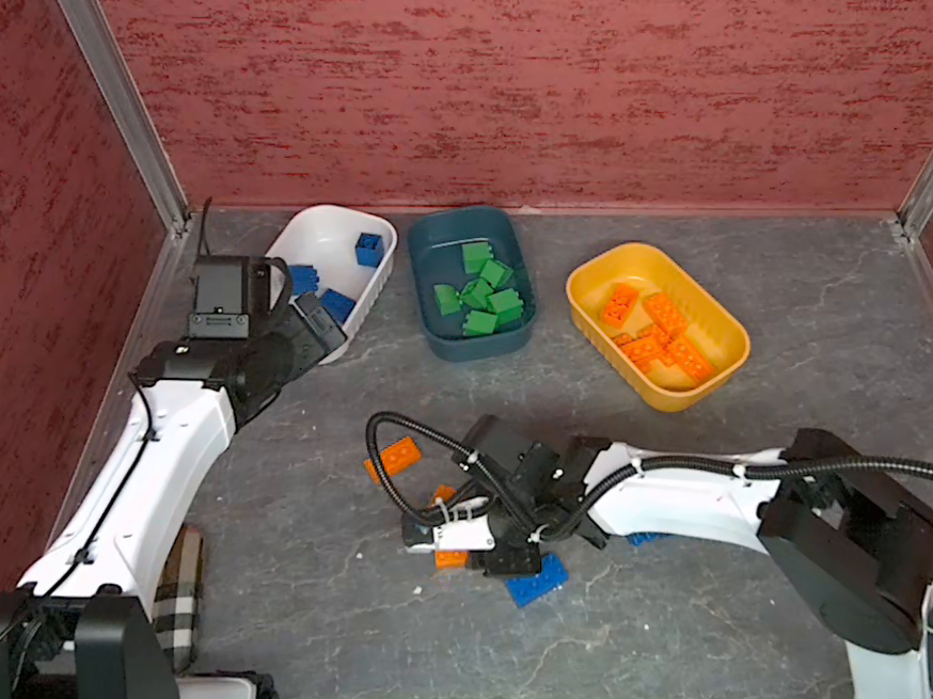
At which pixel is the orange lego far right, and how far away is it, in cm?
(674, 321), 108.0 cm
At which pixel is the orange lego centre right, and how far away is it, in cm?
(648, 356), 104.5 cm
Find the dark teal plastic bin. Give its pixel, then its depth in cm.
(477, 299), 110.4 cm
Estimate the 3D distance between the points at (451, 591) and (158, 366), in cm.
44.6
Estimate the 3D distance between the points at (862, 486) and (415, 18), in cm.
76.6
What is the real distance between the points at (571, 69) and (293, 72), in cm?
38.3
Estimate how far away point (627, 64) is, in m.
1.051
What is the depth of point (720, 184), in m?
1.227
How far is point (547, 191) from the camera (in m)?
1.244
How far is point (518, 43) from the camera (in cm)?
102.5
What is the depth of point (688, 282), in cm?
107.9
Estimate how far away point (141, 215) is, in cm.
119.6
